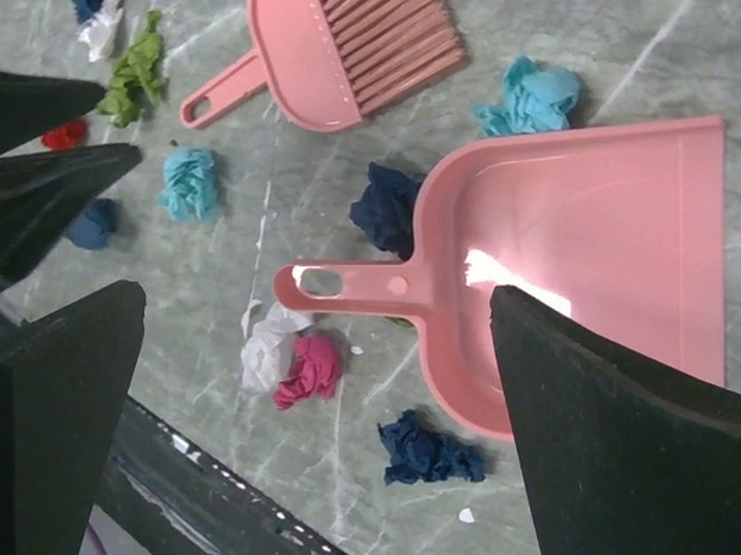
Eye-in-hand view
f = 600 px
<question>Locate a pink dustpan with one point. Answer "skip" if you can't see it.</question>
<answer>(586, 250)</answer>
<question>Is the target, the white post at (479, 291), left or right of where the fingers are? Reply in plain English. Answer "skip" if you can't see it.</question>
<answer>skip</answer>
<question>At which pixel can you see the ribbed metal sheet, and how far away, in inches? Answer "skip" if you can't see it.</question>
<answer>skip</answer>
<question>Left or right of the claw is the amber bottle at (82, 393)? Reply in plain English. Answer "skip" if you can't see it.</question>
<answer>skip</answer>
